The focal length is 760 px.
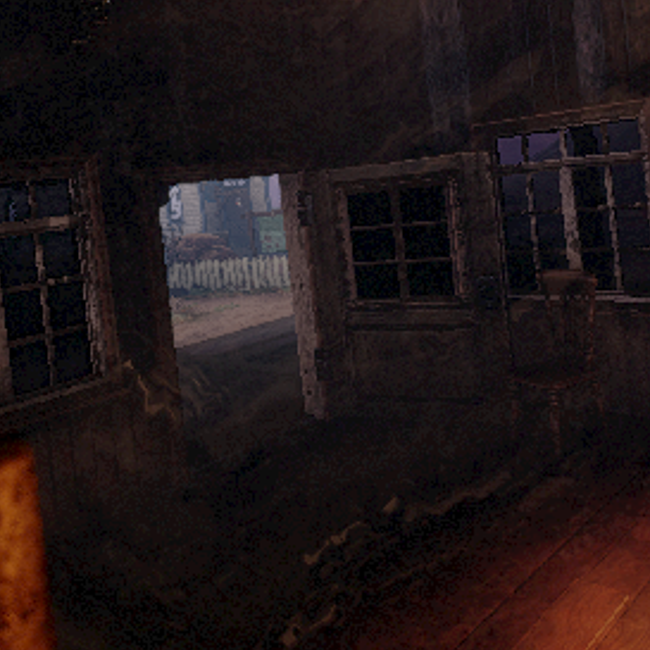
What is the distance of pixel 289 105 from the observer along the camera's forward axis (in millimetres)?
6433

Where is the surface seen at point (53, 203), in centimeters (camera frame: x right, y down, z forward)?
(-1196, -548, 3280)

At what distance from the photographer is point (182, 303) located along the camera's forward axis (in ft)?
67.9

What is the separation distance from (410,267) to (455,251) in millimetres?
1266

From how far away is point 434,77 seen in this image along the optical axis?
6695 mm

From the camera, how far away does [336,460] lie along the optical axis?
596 cm

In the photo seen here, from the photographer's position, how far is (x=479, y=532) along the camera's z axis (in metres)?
4.63

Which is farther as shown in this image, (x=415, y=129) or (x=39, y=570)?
(x=415, y=129)

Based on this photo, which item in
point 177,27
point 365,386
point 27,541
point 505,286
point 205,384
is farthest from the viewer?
point 205,384

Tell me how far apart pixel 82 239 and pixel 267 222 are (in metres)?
18.8

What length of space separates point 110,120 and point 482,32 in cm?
327

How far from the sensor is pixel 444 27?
651 cm

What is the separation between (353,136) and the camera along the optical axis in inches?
279

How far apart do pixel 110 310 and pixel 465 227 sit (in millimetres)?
2789

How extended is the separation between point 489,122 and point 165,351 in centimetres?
329

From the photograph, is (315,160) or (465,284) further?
(315,160)

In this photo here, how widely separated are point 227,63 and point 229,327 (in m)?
11.8

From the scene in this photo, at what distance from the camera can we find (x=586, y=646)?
3515 millimetres

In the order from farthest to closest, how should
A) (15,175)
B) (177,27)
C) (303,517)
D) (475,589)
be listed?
(177,27) > (303,517) > (15,175) > (475,589)

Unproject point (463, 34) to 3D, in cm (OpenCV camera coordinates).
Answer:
(122, -257, 640)

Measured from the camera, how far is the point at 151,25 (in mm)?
5337

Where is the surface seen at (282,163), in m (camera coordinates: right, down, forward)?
(-0.36, -1.39, 6.29)

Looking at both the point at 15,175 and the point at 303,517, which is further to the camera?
the point at 303,517
